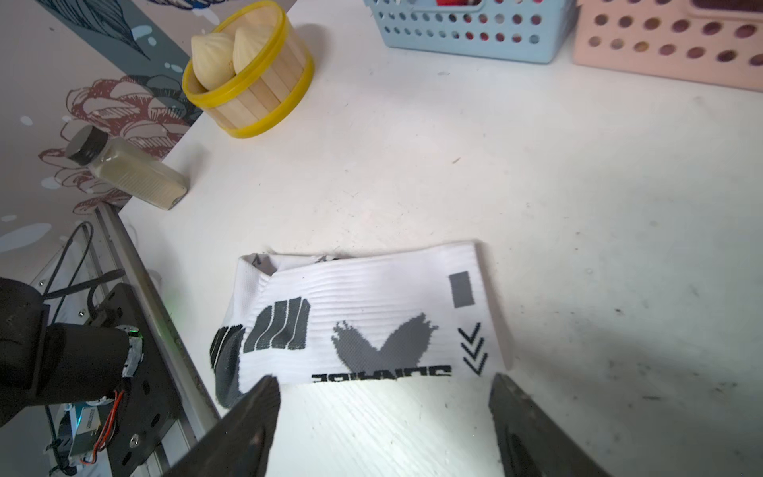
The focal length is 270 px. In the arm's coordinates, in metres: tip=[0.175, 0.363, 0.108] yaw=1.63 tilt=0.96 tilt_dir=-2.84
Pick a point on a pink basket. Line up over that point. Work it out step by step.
Pink basket: pixel (671, 38)
Where the gripper would land: (433, 384)
Error right in the picture ≈ 0.180 m
Error up in the picture ≈ 0.192 m
Picture right, in the arm's axes = (cos(yaw), sin(yaw)) = (cos(1.63), sin(1.63)) = (-0.059, 0.998)
Picture up, in the arm's axes = (-sin(yaw), cos(yaw)) = (-0.998, -0.059)
Move = error right × picture right + error up × picture up = 0.180 × (-0.059, 0.998) + 0.192 × (-0.998, -0.059) = (-0.202, 0.168) m
Goal = tip + move = (0.175, 0.363) + (-0.202, 0.168) = (-0.027, 0.531) m
Distance to move = √((-0.202)² + 0.168²) = 0.263 m
Already lined up (within 0.02 m)? 0.263 ≥ 0.02, so no
